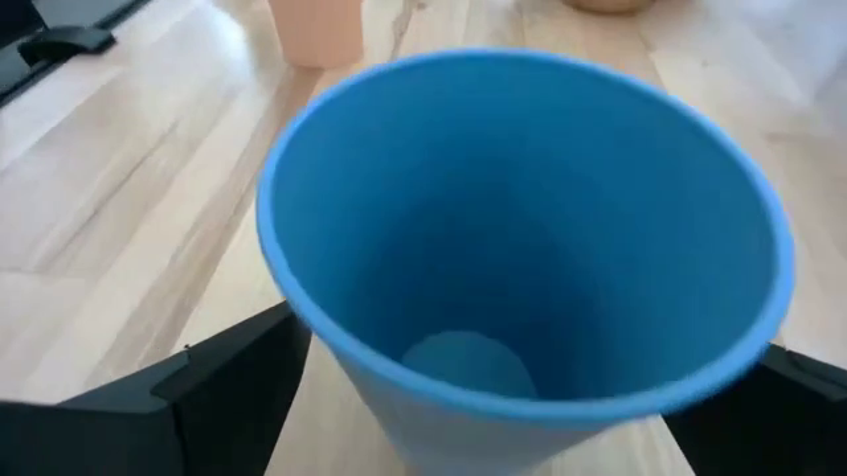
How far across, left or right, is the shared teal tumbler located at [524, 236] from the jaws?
right by 1.8 centimeters
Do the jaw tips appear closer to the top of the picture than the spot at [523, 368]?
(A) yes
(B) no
(A)
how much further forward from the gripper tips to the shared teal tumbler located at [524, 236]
1.9 centimeters
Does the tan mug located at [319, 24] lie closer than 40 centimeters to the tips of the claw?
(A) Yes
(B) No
(A)
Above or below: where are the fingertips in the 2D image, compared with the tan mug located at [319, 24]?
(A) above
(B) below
(B)
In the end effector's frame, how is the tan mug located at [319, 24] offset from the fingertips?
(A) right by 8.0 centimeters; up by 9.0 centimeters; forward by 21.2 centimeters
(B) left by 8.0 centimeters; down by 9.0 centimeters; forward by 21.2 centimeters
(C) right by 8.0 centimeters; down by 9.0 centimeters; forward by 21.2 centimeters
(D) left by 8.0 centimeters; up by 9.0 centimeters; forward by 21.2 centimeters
(D)
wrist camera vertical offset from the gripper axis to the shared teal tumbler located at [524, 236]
up by 1.4 centimeters
